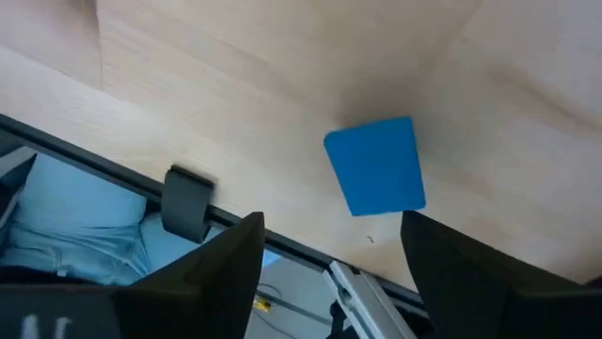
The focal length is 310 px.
**Give the lateral move that would center the gripper on the blue block seen at (376,164). I need it in m. Use a full sentence.**
The sideways correction needed to align the end effector with the blue block seen at (376,164) is 0.015 m to the right.

**Would the black rail seen at (94,162) remain out ahead of the end effector after it moves 0.03 m forward?**
Yes

**How much further along its pointing direction must the tool tip go to reach the level of the blue block seen at (376,164)? I need it in m. Use a full sentence.**
In the pointing direction, the distance still to close between the jaws and the blue block seen at (376,164) is 0.005 m.

**Left/right offset of the black rail seen at (94,162) with respect to the end effector? I need it in m. Use a full sentence.**
Lining my fingers up with the black rail seen at (94,162) takes a sideways move of 0.133 m to the left.

**In its own camera frame, must the tool tip rise or drop to point straight at the blue block seen at (376,164)? Use a full sentence.**
To aim directly at the blue block seen at (376,164), the end effector must shift, in its own camera frame, up.

